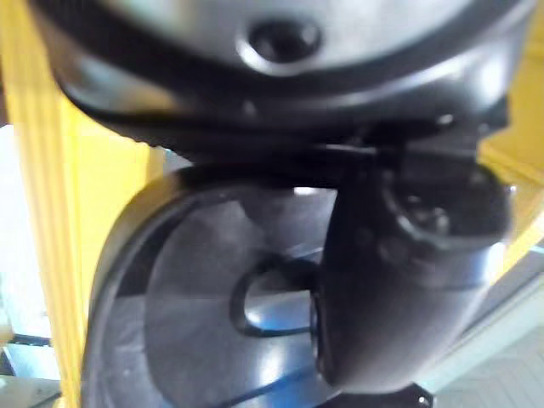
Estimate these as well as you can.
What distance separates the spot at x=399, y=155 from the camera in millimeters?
49 mm
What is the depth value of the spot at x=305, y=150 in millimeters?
63 mm
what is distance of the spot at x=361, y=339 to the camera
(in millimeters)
60 mm
